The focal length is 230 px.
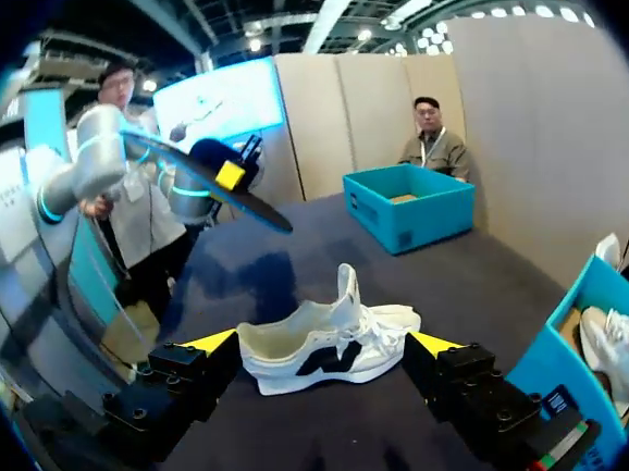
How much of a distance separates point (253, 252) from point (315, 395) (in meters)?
0.518

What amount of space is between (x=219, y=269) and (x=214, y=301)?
0.537ft

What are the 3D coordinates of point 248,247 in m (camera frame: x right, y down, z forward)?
(-0.225, 0.039, 0.763)

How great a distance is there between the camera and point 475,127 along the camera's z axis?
1.154m

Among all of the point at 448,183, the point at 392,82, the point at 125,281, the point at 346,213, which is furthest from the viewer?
the point at 392,82

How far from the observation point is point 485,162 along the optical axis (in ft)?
3.807

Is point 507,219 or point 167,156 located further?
point 507,219

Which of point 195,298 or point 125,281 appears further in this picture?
point 125,281

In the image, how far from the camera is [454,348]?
0.072 meters

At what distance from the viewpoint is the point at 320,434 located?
0.225 m

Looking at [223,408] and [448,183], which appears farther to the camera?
[448,183]

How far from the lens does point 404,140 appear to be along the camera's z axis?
230.6 centimetres

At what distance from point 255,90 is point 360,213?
1.525 metres

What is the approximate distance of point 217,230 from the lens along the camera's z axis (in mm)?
986

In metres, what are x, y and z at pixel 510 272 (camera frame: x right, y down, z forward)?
(0.478, 0.081, 0.401)

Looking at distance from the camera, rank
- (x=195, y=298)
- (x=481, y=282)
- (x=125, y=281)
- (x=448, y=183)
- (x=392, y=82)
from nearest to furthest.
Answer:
1. (x=481, y=282)
2. (x=195, y=298)
3. (x=448, y=183)
4. (x=125, y=281)
5. (x=392, y=82)

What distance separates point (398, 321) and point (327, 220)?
559 mm

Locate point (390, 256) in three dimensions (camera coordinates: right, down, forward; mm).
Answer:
(195, 52, 569)

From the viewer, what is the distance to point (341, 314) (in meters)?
0.251

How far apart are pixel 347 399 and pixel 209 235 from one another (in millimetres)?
886

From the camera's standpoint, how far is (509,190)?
3.326ft

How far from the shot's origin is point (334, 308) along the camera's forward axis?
0.787ft

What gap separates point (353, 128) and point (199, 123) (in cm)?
147.2
